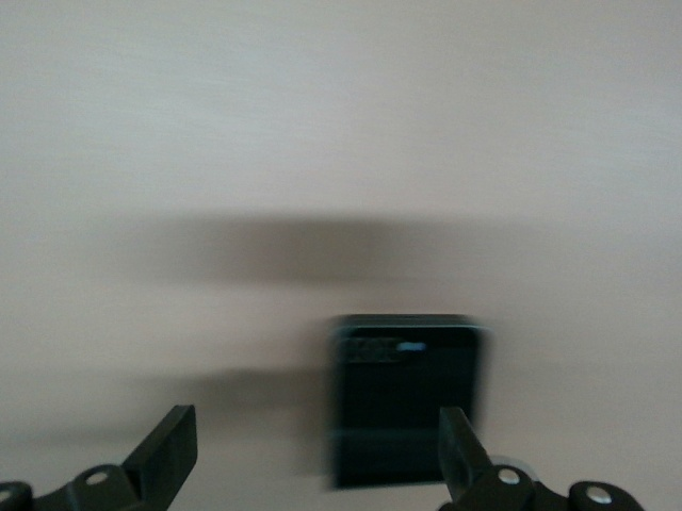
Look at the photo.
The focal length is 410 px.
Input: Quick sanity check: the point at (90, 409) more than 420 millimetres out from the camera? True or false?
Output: false
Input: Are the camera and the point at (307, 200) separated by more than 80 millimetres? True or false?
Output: true
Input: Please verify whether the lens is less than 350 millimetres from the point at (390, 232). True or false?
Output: true
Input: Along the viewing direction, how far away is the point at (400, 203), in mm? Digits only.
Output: 190
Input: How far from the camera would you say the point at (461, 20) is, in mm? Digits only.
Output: 177
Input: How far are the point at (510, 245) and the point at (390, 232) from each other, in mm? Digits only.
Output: 61
